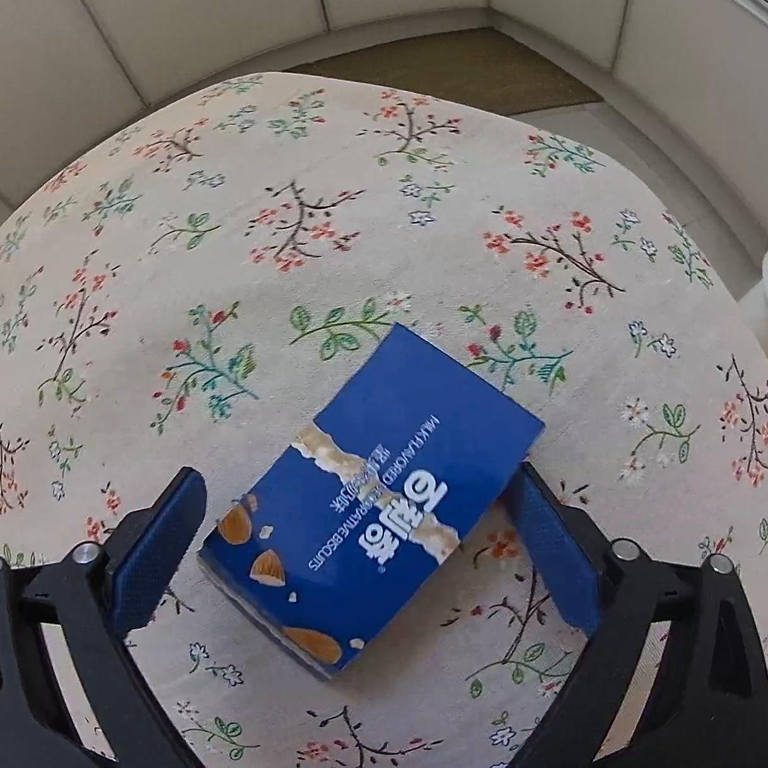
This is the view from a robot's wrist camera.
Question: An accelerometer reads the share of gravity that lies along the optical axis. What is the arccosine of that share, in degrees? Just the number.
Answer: 17

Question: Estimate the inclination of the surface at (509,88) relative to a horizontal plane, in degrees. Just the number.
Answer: 1

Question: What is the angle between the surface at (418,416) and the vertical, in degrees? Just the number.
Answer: 88

